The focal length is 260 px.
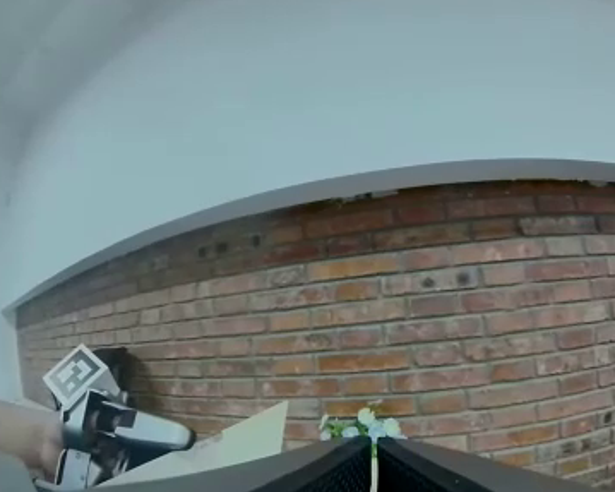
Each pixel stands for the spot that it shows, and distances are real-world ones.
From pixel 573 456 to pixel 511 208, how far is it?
2.240ft

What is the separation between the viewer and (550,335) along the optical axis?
1.330 ft

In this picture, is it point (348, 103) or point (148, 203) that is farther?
point (148, 203)

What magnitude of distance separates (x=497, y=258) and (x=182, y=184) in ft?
2.72

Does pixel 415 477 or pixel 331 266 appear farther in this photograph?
pixel 331 266

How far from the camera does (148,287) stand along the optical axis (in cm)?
89.8

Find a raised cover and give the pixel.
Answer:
[206, 443]

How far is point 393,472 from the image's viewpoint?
0.224 ft

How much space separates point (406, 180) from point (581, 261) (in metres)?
0.49

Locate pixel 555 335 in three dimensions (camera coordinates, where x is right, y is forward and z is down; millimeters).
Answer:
(573, 400, 183)

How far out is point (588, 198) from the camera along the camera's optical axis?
1.463 ft

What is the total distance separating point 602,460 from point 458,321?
596 mm

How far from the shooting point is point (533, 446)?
337 millimetres

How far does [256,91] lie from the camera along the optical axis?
71.6cm

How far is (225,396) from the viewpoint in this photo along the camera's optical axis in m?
0.68

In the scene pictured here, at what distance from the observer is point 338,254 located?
657 millimetres

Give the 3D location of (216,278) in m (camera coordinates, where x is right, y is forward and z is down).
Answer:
(-0.270, 0.782, 0.089)
